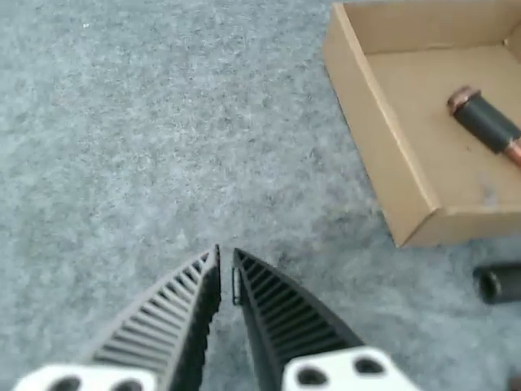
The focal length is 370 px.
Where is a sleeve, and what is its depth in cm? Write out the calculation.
Pixel: (498, 282)
Endpoints: (496, 263), (499, 303)
Size in pixels = √((499 − 496)² + (303 − 263)²) = 40 px
True size ≈ 1.7 cm
Distance = focal length × true size / size in pixels = 370 × 1.7 / 40 = 15.7 cm
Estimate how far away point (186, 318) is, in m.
0.090
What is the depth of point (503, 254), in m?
0.172
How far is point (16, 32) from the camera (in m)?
0.231
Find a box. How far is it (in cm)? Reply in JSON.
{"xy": [383, 155], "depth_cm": 16.9}
